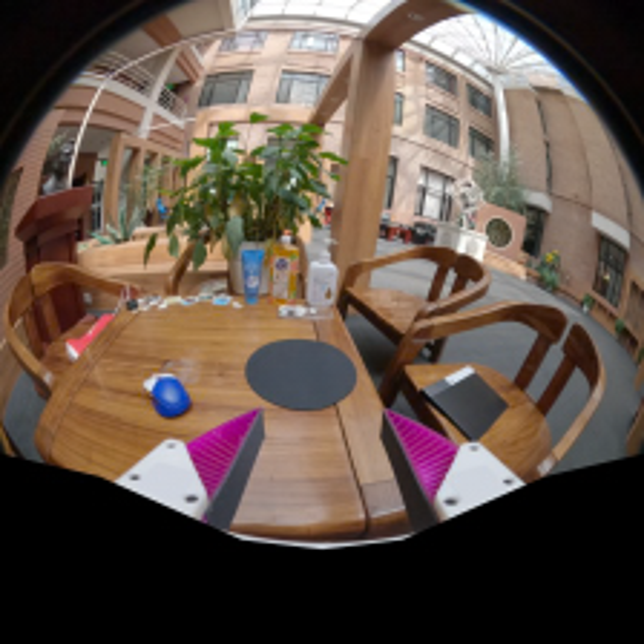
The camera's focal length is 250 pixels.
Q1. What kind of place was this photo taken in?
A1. An indoor atrium or courtyard

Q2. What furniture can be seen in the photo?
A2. A wooden table and wooden chairs

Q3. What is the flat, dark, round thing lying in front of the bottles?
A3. It looks like a round mat.

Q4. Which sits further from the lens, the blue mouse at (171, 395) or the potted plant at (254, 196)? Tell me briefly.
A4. Looks like the potted plant.

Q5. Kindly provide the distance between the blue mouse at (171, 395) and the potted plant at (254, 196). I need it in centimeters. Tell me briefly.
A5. Roughly 101.0 cm.

